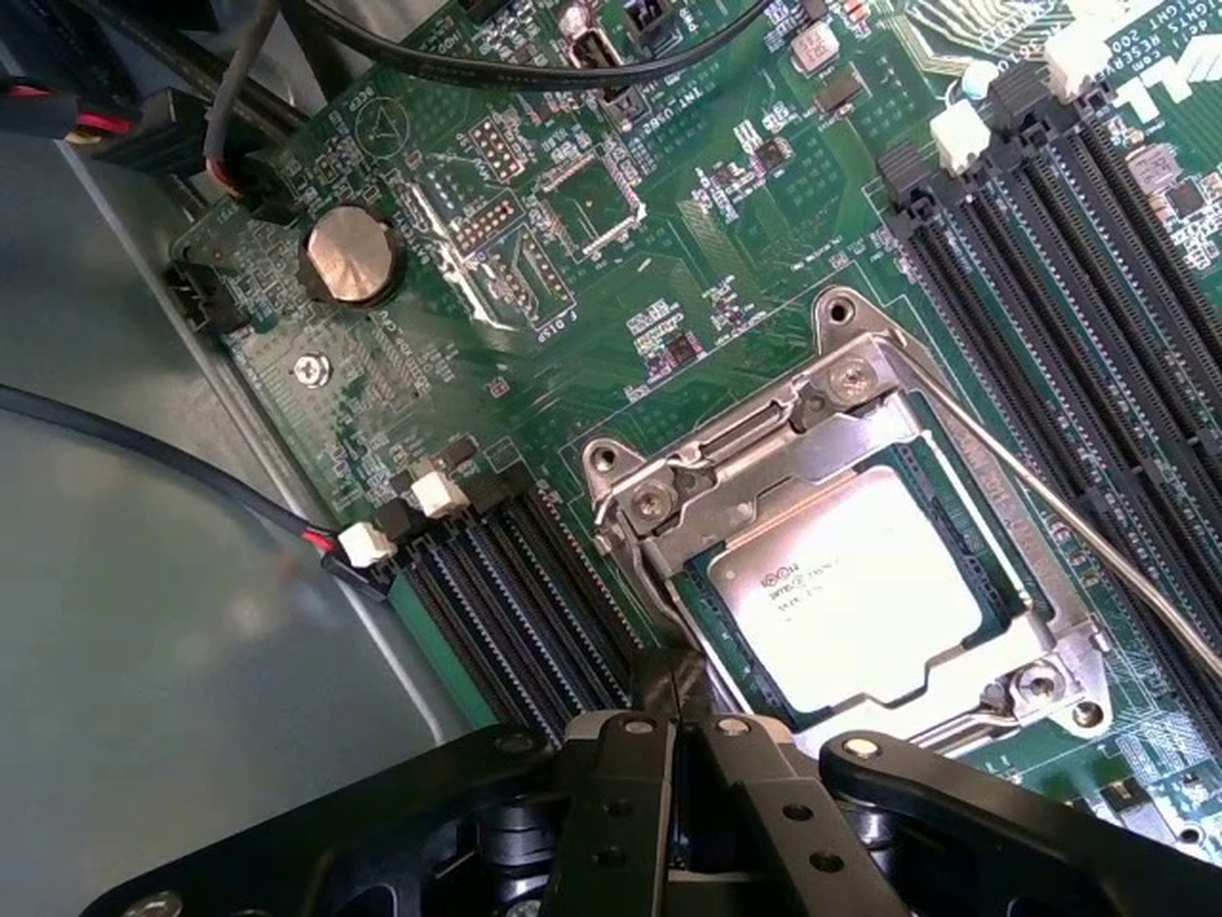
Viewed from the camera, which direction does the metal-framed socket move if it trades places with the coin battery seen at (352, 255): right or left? Left
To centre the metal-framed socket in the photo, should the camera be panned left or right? Right
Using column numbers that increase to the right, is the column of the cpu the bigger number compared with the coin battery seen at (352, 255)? Yes
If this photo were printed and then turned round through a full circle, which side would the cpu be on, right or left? Right
